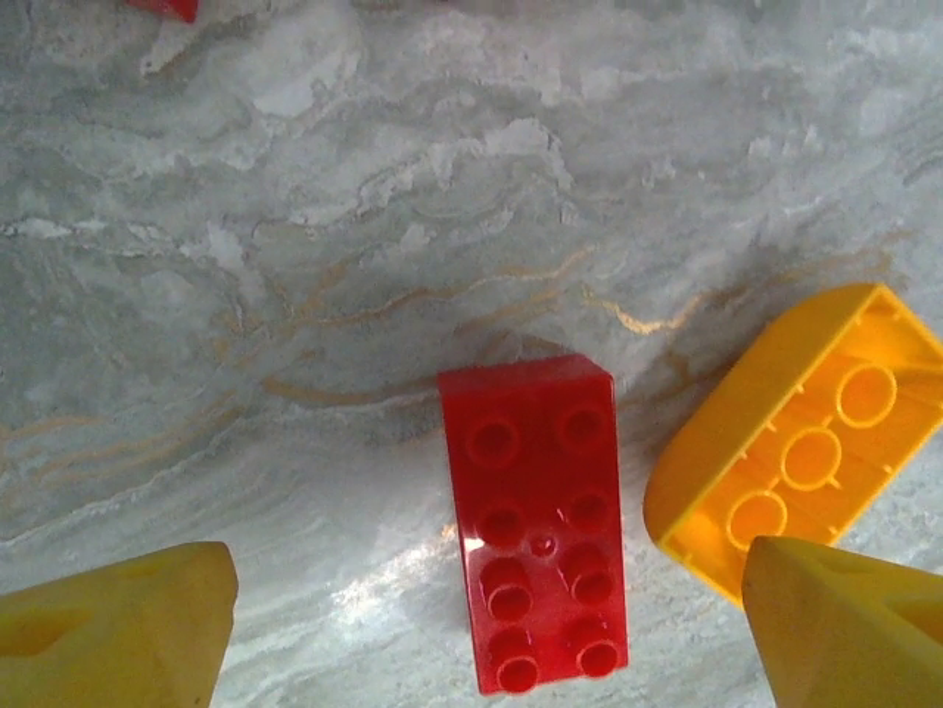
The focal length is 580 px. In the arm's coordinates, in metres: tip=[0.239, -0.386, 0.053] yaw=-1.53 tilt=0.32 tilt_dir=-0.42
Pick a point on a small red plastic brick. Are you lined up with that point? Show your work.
Small red plastic brick: pixel (532, 424)
Spot straight below the gripper: (476, 535)
Offset right in the picture ≈ 0.011 m
Offset up in the picture ≈ 0.021 m
Picture right, in the arm's axes = (cos(yaw), sin(yaw)) = (cos(-1.53), sin(-1.53)) = (0.041, -0.999)
Picture up, in the arm's axes = (-sin(yaw), cos(yaw)) = (0.999, 0.041)
Move = offset right × picture right + offset up × picture up = 0.011 × (0.041, -0.999) + 0.021 × (0.999, 0.041) = (0.021, -0.010) m
New position = tip + move = (0.239, -0.386) + (0.021, -0.010) = (0.260, -0.396) m
Length of the move = √(0.021² + (-0.010)²) = 0.023 m
Lined up (within 0.02 m)? 0.023 ≥ 0.02, so no
